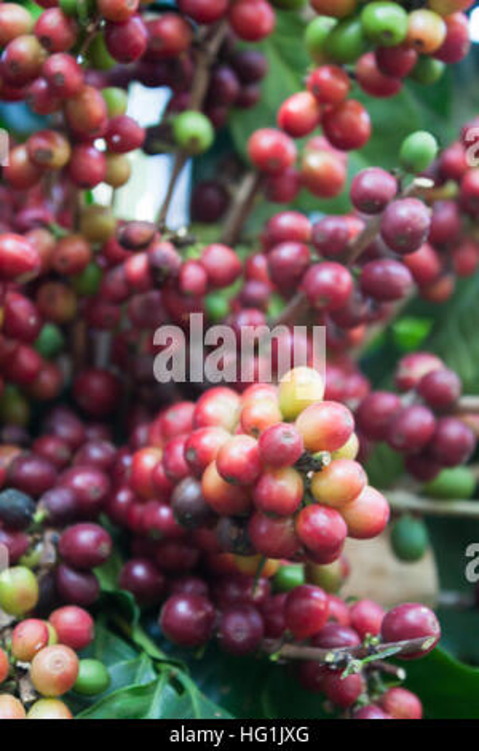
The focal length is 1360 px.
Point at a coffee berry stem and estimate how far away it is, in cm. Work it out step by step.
Position in the image: (195, 104)
Edges: (160, 227), (219, 23)
Span in pixels = √((219 − 160)² + (227 − 23)²) = 212 px
Physical span ≈ 6.8 cm
Depth = focal length × physical span ÷ span in pixels = 1360 × 6.8 ÷ 212 = 43.6 cm
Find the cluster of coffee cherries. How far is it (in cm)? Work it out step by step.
Position in the image: (248, 483)
Edges: (107, 508), (353, 460)
Span in pixels = √((353 − 107)² + (508 − 460)²) = 251 px
Physical span ≈ 6.3 cm
Depth = focal length × physical span ÷ span in pixels = 1360 × 6.3 ÷ 251 = 34.1 cm
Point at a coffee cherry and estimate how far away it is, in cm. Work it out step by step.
Position in the image: (411, 627)
Edges: (383, 617), (439, 636)
Span in pixels = √((439 − 383)² + (636 − 617)²) = 59 px
Physical span ≈ 1.5 cm
Depth = focal length × physical span ÷ span in pixels = 1360 × 1.5 ÷ 59 = 34.6 cm
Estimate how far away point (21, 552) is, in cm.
36.6
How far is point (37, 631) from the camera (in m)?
0.35
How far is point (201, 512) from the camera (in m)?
0.35
